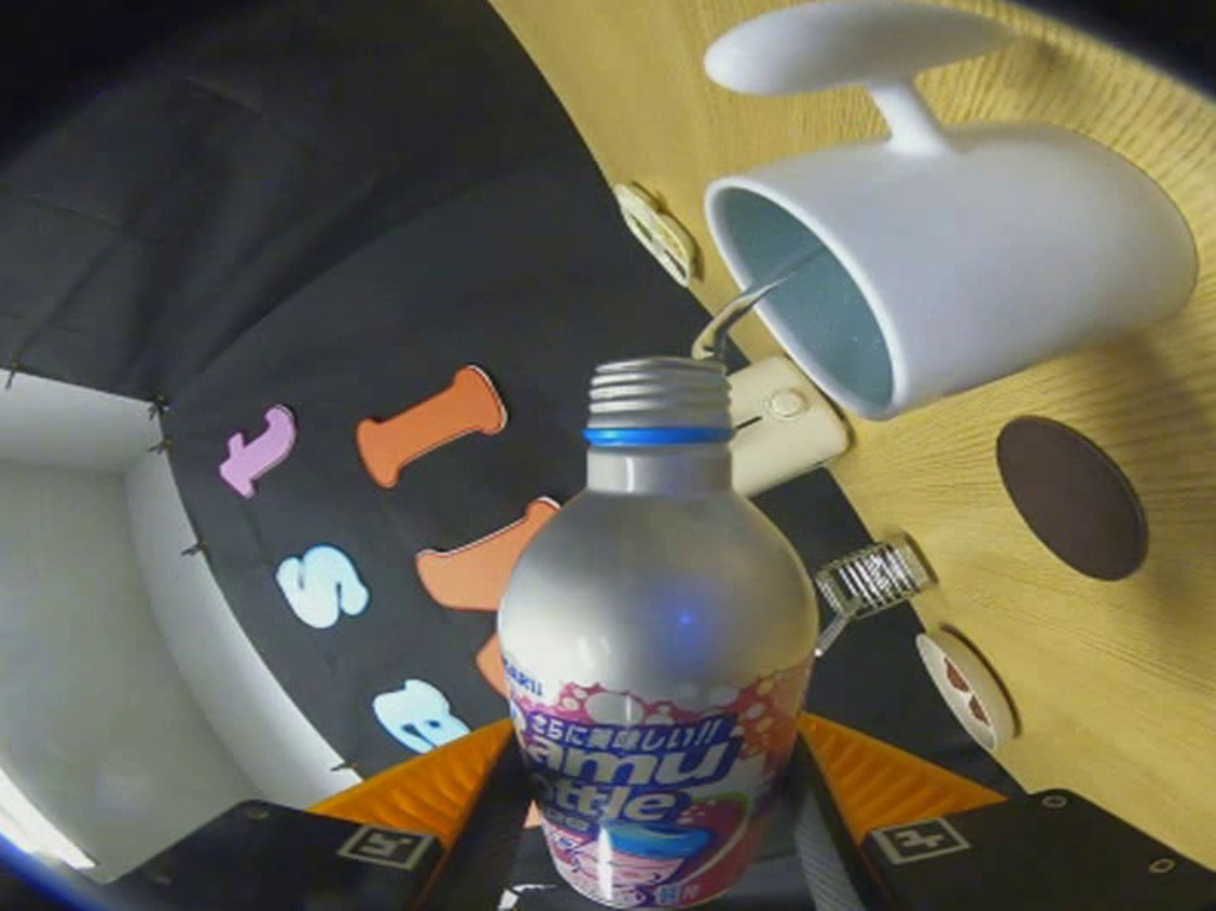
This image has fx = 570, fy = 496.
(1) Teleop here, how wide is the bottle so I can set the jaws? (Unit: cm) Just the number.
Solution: 6.1
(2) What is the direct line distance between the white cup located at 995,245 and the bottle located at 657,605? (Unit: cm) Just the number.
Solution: 10.1
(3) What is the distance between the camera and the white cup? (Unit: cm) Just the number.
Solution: 8.0
